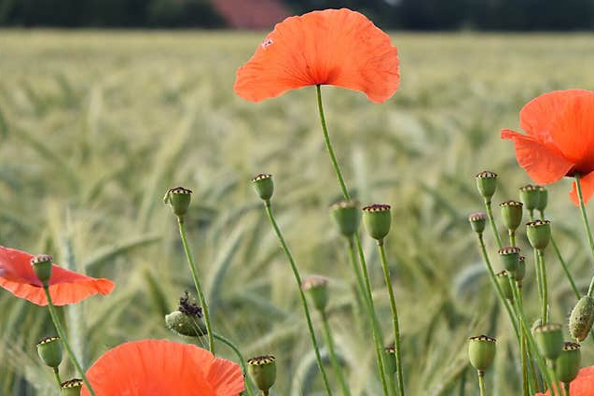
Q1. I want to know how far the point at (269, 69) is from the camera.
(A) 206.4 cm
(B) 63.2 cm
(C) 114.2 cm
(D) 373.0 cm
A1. (B) 63.2 cm

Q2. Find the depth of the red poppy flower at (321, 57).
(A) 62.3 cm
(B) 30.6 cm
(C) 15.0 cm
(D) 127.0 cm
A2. (A) 62.3 cm

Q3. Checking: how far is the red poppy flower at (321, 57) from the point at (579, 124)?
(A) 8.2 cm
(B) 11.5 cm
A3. (B) 11.5 cm

